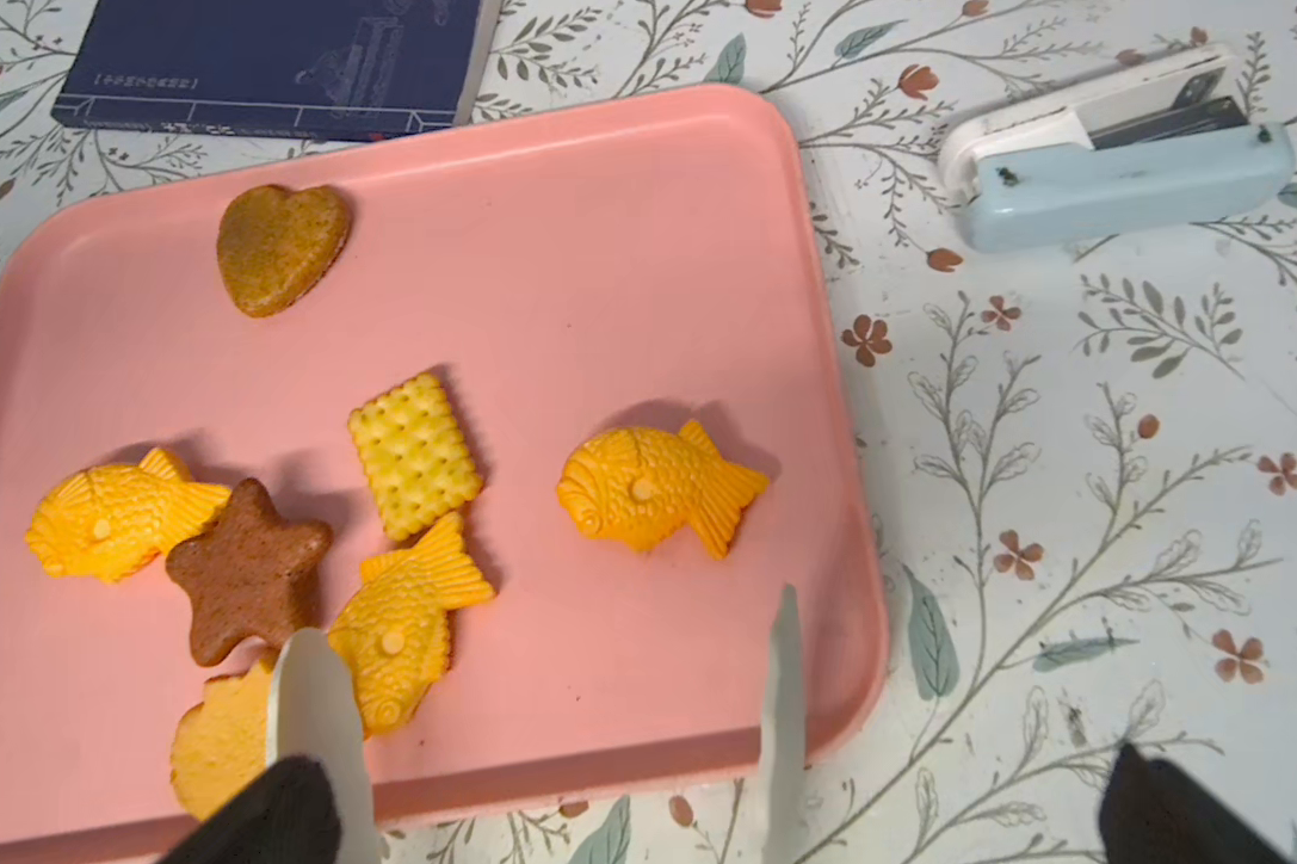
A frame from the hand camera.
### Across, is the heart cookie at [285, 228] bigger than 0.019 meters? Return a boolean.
True

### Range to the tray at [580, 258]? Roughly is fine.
It's about 0.29 meters away.

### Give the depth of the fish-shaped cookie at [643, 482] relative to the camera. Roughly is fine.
0.24 meters.

